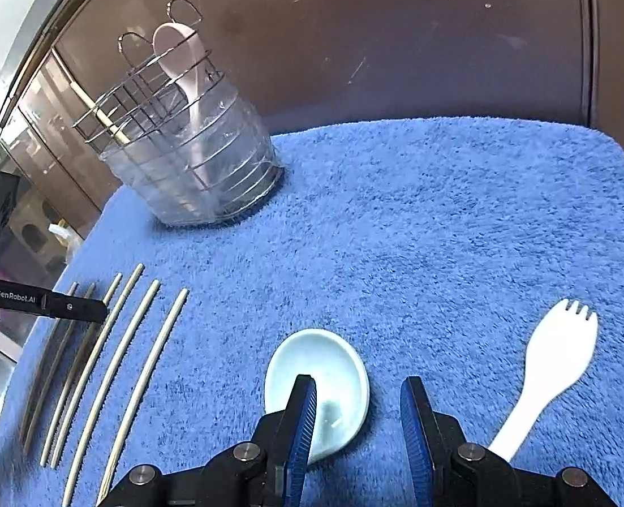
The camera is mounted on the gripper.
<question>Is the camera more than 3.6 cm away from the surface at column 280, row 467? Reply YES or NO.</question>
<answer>YES.</answer>
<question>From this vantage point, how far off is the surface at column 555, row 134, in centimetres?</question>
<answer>Around 19.4 cm.</answer>
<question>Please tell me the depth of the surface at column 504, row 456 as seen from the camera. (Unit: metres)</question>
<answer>Around 0.096 m.</answer>
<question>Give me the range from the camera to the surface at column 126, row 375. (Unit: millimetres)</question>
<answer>Around 208 mm.</answer>
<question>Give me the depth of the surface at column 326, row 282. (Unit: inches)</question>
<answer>Around 7.4 in.</answer>
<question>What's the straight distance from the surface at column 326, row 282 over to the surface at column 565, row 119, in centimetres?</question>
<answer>Around 23.6 cm.</answer>
